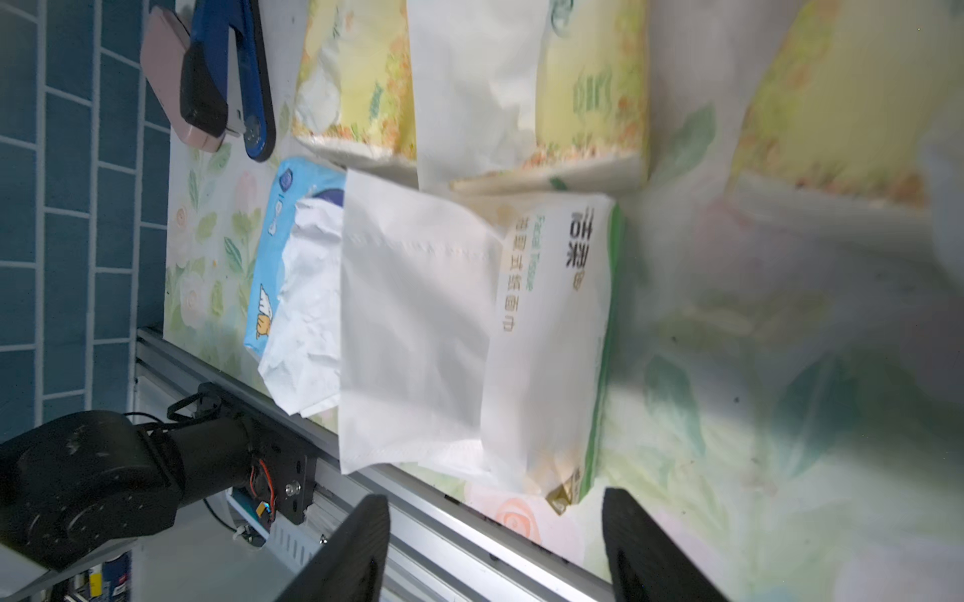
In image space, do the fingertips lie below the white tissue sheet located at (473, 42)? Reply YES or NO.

YES

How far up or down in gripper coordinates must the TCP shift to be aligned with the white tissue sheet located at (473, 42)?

up 12.1 centimeters

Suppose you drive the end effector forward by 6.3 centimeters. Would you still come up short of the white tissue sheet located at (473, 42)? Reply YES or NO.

YES

